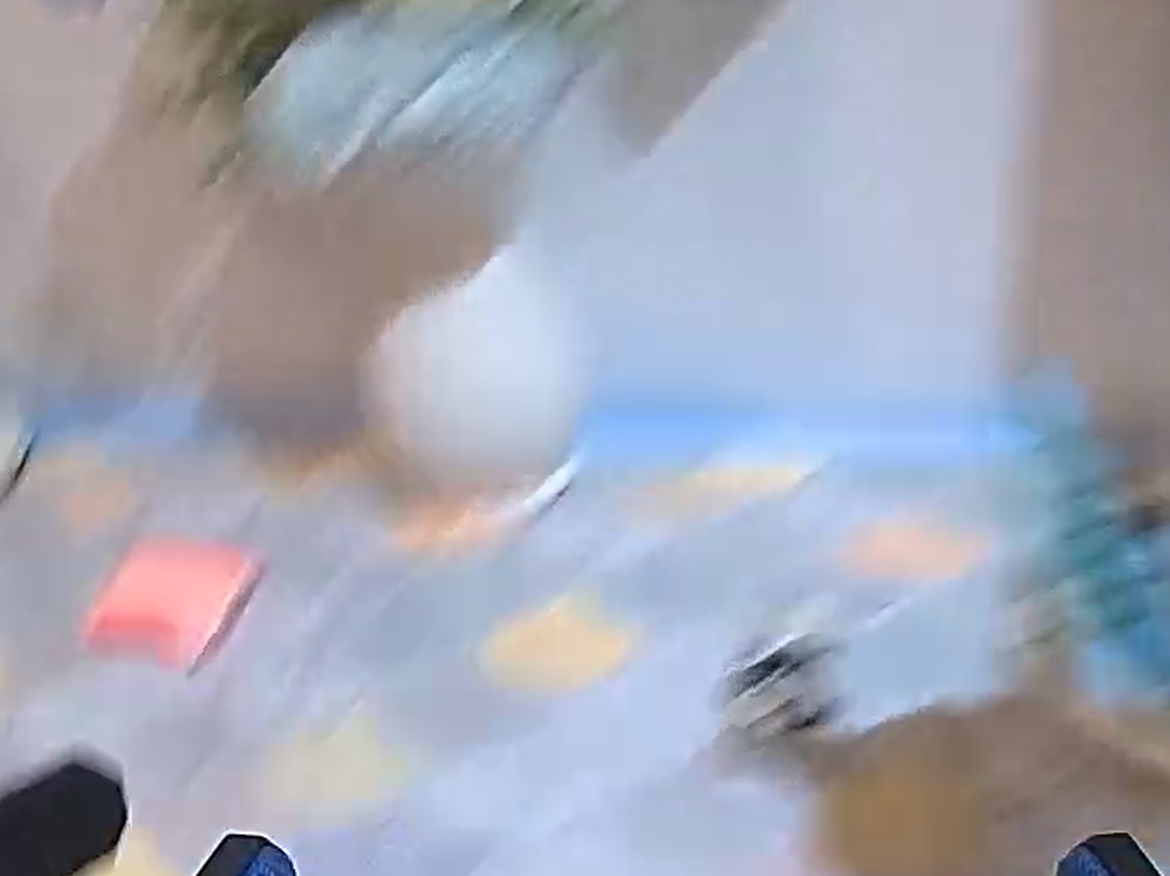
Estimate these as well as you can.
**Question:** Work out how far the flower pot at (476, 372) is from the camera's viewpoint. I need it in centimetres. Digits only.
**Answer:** 41.0

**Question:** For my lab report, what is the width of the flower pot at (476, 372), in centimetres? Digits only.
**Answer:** 9.2

